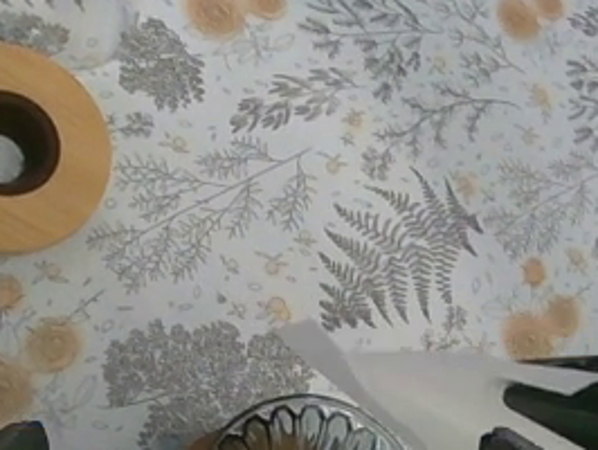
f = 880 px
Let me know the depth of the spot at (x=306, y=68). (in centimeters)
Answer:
61.7 centimeters
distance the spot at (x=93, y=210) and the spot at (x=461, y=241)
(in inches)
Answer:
10.6 inches
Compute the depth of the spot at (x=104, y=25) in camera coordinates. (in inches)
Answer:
22.0 inches
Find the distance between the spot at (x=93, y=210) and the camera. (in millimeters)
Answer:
489 millimeters
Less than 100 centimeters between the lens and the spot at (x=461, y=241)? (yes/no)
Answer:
yes
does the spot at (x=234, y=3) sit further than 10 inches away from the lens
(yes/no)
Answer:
yes
